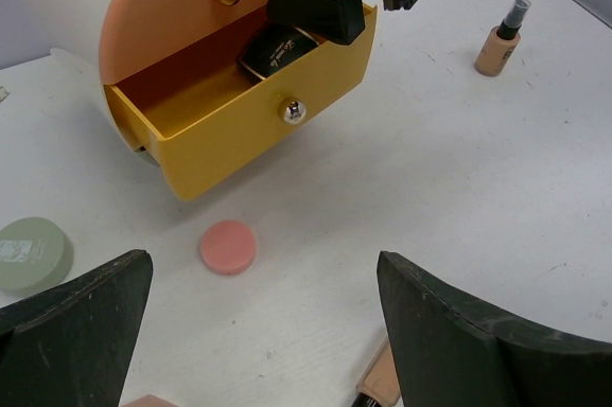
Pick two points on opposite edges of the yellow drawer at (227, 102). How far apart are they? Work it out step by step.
Actual size ≈ 22.1 cm
Endpoints: (143, 145), (374, 29)
Size in pixels = √((374 - 143)² + (145 - 29)²) = 258 px
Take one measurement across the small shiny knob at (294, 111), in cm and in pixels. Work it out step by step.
Actual size ≈ 2.2 cm
Endpoints: (279, 111), (306, 111)
Size in pixels = 306 - 279 = 27 px
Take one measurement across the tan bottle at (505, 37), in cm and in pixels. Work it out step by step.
Actual size ≈ 3.4 cm
Endpoints: (493, 30), (516, 44)
Size in pixels = √((516 - 493)² + (44 - 30)²) = 27 px
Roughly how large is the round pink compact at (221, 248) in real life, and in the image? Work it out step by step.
Actual size ≈ 5.6 cm
Endpoints: (199, 248), (256, 248)
Size in pixels = 256 - 199 = 57 px
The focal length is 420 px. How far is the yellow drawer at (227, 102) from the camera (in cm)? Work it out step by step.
Distance from the camera = focal length · actual size / size in pixels = 420 · 22.1 / 258 = 36.0 cm
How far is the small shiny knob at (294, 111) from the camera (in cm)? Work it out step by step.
Distance from the camera = focal length · actual size / size in pixels = 420 · 2.2 / 27 = 34.2 cm
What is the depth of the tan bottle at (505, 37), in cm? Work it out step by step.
Distance from the camera = focal length · actual size / size in pixels = 420 · 3.4 / 27 = 52.9 cm
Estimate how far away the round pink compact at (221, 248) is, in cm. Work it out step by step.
Distance from the camera = focal length · actual size / size in pixels = 420 · 5.6 / 57 = 41.3 cm
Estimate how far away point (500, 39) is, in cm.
51.3
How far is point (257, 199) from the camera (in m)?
0.461
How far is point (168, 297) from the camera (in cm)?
40.7
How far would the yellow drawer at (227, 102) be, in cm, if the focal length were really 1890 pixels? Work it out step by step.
Distance from the camera = focal length · actual size / size in pixels = 1890 · 22.1 / 258 = 161.9 cm
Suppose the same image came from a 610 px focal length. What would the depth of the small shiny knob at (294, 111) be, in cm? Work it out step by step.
Distance from the camera = focal length · actual size / size in pixels = 610 · 2.2 / 27 = 49.7 cm
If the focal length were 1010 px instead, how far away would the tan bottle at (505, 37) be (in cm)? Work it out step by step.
Distance from the camera = focal length · actual size / size in pixels = 1010 · 3.4 / 27 = 127.2 cm
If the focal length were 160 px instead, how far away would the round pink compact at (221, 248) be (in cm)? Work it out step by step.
Distance from the camera = focal length · actual size / size in pixels = 160 · 5.6 / 57 = 15.7 cm
